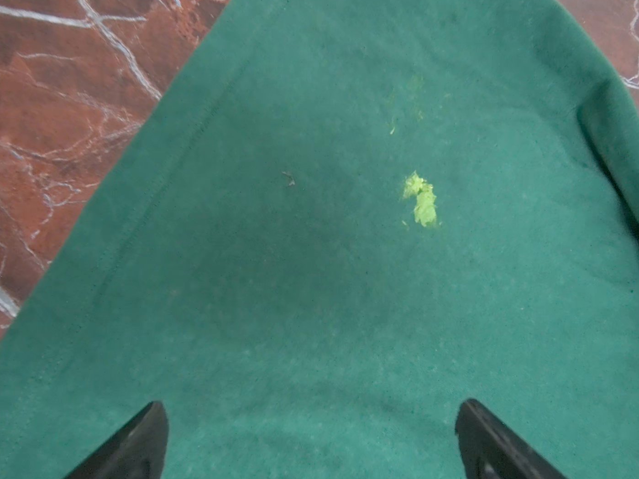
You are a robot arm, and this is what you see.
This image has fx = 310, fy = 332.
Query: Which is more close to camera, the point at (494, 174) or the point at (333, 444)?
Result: point at (333, 444)
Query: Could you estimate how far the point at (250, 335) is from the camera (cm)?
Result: 14.6
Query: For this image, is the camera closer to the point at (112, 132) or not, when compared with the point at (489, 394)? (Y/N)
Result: Y.
